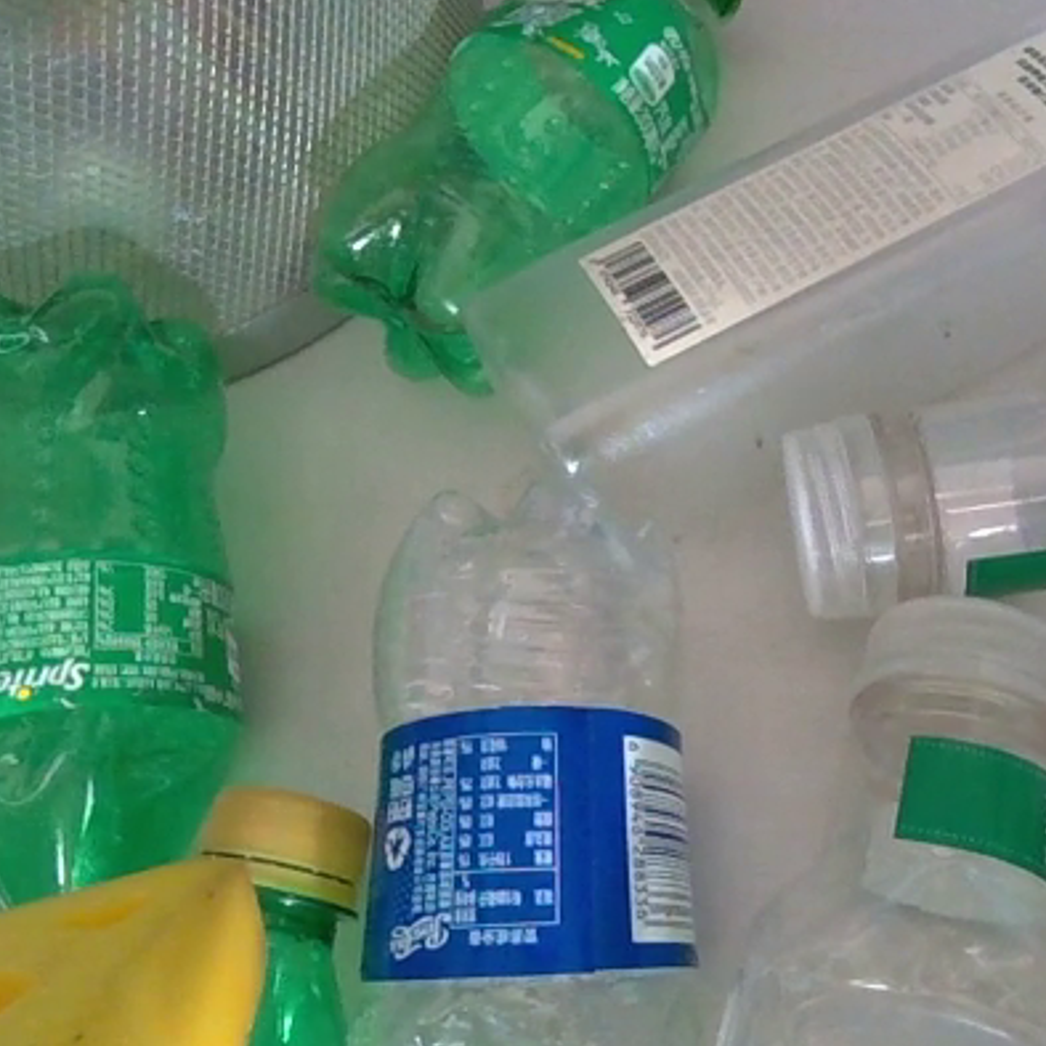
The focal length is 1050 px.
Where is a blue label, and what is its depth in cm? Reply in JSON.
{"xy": [532, 824], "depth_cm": 16.4}
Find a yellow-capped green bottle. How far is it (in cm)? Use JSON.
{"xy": [572, 102], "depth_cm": 24.7}
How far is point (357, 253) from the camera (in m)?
0.23
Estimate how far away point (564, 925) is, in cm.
15.9
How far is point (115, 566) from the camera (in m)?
0.20
